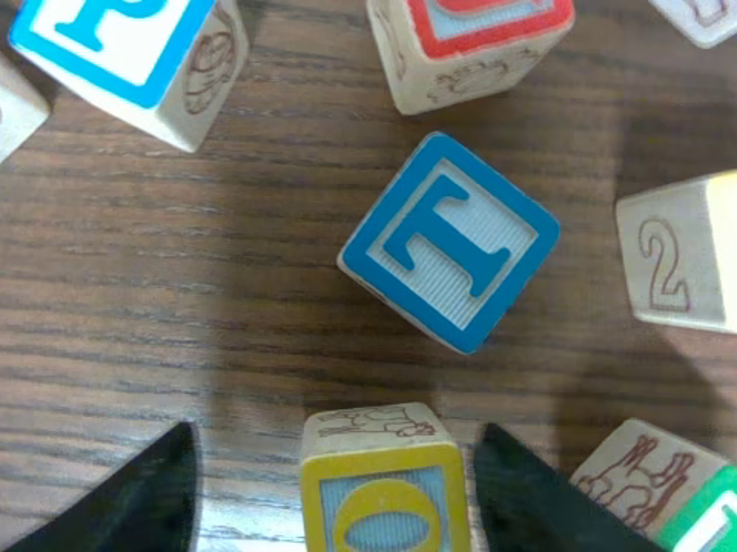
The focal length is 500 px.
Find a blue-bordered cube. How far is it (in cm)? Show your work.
Position in the image: (449, 246)
Opposite edges: (400, 311), (502, 176)
Apparent span = sqrt((502 - 400)**2 + (311 - 176)**2) = 169 px
Actual span ~ 3.0 cm
Distance = focal length * actual span / apparent span = 500 * 3.0 / 169 = 8.9 cm
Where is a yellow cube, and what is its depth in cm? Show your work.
Position in the image: (381, 457)
Opposite edges: (300, 477), (464, 477)
Apparent span = 464 - 300 = 164 px
Actual span ~ 3.0 cm
Distance = focal length * actual span / apparent span = 500 * 3.0 / 164 = 9.1 cm
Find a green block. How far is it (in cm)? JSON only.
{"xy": [733, 520], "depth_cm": 9.0}
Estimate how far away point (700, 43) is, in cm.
12.0
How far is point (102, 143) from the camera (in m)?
0.120
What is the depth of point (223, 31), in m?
0.100
